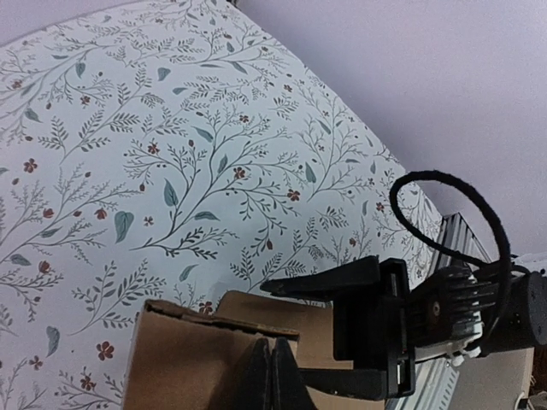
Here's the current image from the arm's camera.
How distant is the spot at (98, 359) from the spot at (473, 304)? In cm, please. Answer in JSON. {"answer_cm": 27.5}
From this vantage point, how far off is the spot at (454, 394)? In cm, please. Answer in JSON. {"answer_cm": 34.8}
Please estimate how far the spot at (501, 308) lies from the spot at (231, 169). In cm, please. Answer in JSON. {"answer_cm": 30.3}
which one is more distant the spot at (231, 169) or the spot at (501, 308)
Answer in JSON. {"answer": "spot at (231, 169)"}
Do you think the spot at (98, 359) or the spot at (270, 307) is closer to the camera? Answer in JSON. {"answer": "spot at (98, 359)"}
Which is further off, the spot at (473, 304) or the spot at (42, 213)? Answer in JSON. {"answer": "spot at (42, 213)"}
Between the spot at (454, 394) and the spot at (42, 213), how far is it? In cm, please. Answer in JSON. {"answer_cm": 62.9}
